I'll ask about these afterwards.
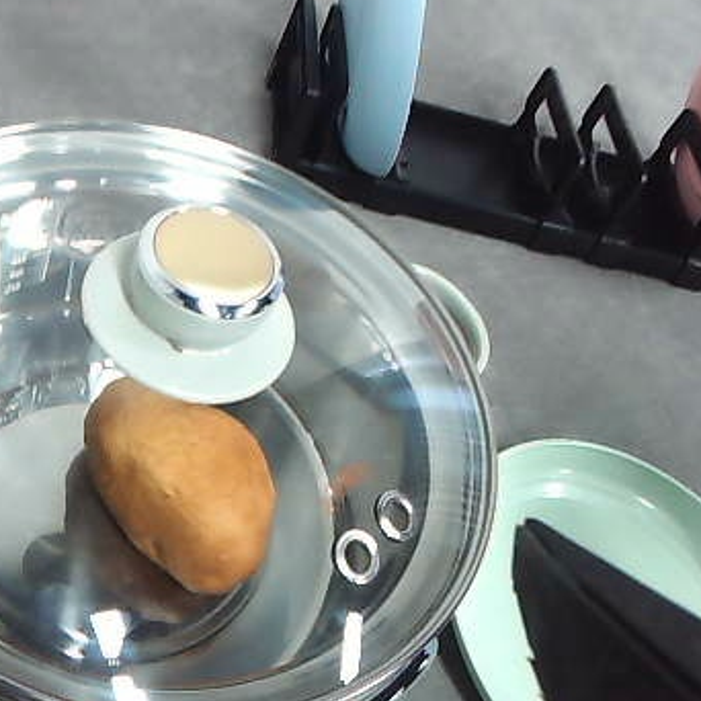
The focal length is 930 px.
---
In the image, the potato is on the left.
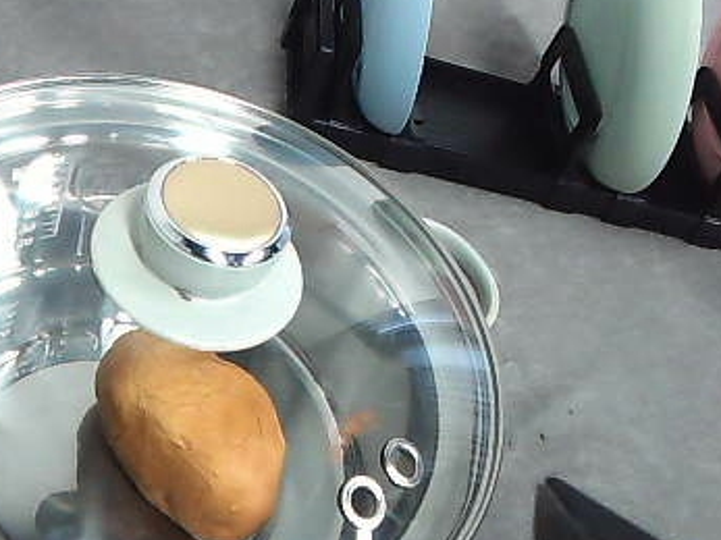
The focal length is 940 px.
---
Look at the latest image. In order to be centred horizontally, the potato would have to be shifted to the right.
